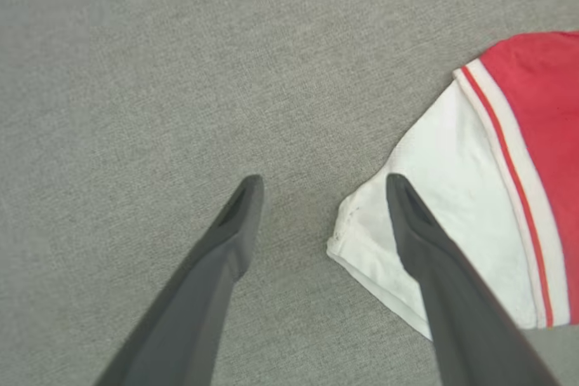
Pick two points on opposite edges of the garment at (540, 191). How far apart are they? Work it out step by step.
Real size ≈ 16.9 cm
Endpoints: (504, 40), (571, 322)
Size in the image = √((571 − 504)² + (322 − 40)²) = 290 px
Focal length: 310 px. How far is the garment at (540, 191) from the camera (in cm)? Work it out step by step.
Distance = focal length × real size ÷ size in the image = 310 × 16.9 ÷ 290 = 18.1 cm
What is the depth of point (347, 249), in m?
0.180
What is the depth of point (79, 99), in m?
0.188
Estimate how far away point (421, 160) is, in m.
0.179
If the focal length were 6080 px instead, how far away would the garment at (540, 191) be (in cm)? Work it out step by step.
Distance = focal length × real size ÷ size in the image = 6080 × 16.9 ÷ 290 = 354.3 cm
